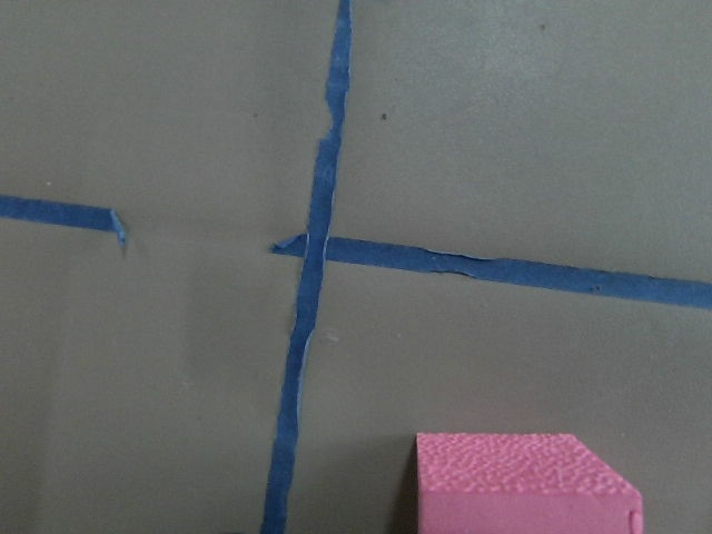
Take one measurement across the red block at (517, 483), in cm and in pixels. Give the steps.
Real size: about 6.0 cm
Endpoints: (418, 483), (629, 483)
Size in pixels = 629 - 418 = 211 px
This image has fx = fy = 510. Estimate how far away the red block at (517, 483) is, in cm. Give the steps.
Depth = focal length * real size / size in pixels = 510 * 6.0 / 211 = 14.5 cm
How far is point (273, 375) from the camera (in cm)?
21.7
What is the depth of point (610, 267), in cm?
20.6
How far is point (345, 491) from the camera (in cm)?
21.2
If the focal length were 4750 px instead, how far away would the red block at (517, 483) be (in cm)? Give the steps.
Depth = focal length * real size / size in pixels = 4750 * 6.0 / 211 = 135.1 cm
